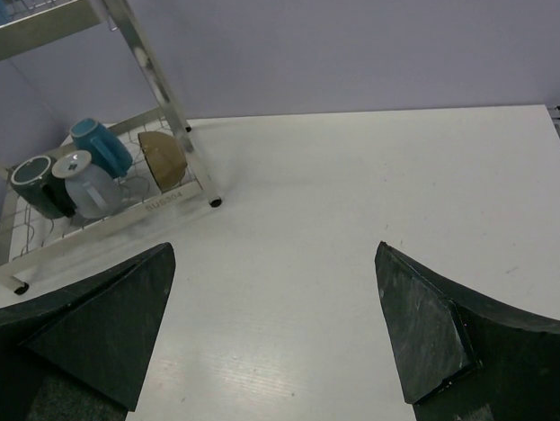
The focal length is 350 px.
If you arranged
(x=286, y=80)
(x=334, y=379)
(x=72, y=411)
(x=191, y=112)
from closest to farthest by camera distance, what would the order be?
(x=72, y=411) → (x=334, y=379) → (x=286, y=80) → (x=191, y=112)

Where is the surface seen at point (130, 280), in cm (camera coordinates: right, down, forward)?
(-4.6, 2.2, 11.0)

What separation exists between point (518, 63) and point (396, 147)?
25.0cm

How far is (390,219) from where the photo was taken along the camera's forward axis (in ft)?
1.865

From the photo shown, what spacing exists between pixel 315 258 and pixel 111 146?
0.427 metres

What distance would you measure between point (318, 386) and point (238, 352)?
0.388 feet

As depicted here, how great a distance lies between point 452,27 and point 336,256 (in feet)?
1.428

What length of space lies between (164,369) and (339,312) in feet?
0.842

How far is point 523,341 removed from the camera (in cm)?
5.6

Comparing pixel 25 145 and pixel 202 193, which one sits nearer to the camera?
pixel 202 193

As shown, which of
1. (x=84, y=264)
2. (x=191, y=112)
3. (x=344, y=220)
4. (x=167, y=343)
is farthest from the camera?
(x=191, y=112)

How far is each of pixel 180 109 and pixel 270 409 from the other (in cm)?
63.5

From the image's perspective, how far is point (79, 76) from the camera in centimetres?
84.1

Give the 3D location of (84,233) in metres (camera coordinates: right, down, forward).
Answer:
(-0.326, 0.038, 0.593)

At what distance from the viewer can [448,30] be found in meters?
0.592

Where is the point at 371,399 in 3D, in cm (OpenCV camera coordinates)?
(10.9, 22.5, 41.6)

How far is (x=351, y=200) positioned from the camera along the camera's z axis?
609 millimetres

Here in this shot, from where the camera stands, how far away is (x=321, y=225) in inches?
23.23

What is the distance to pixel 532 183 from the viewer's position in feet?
1.824

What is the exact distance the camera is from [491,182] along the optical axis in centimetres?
57.4

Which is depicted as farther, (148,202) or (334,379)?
(148,202)

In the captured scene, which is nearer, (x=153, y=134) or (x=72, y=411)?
(x=72, y=411)

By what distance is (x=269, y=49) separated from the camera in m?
0.688
